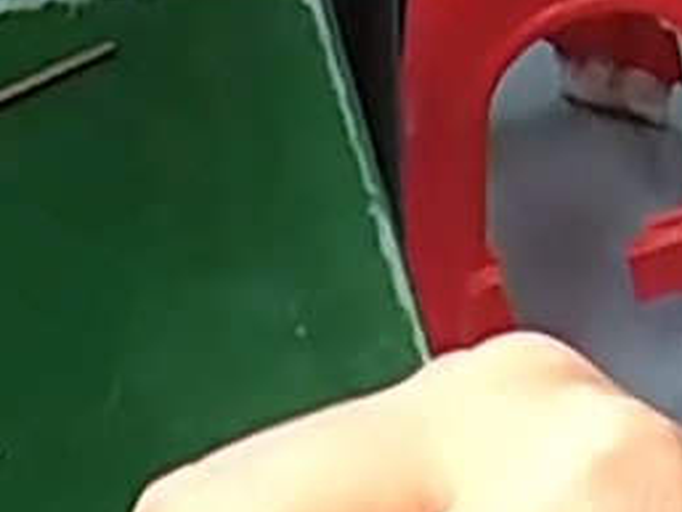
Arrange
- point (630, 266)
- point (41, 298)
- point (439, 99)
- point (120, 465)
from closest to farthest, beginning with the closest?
point (120, 465) < point (41, 298) < point (439, 99) < point (630, 266)

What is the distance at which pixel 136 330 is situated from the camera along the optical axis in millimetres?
478

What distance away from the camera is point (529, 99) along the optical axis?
1716mm

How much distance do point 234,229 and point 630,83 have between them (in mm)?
1173

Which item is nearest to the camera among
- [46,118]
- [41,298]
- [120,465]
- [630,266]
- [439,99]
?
[120,465]

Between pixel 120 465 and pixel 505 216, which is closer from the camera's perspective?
pixel 120 465

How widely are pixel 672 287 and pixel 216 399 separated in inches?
40.12

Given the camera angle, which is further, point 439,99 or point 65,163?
point 439,99

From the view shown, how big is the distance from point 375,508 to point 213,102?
37.0 cm

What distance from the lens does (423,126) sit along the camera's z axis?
1.27 m

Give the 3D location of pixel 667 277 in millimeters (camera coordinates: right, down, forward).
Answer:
(279, 18, 1419)

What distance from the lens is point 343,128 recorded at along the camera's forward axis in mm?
534

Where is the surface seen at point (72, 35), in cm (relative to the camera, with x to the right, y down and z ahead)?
(-9.2, -7.6, 57.9)

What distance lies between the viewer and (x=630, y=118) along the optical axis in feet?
5.47

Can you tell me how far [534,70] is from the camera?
1701mm

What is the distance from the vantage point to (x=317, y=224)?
0.50 m

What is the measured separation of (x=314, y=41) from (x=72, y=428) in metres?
0.18

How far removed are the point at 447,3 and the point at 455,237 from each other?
19.3 centimetres

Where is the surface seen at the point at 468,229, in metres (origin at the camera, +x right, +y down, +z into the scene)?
(0.100, -0.021, 1.315)

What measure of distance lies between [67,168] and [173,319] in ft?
0.24

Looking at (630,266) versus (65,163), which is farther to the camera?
(630,266)

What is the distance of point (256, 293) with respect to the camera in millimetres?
486

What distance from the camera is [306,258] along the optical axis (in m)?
0.49
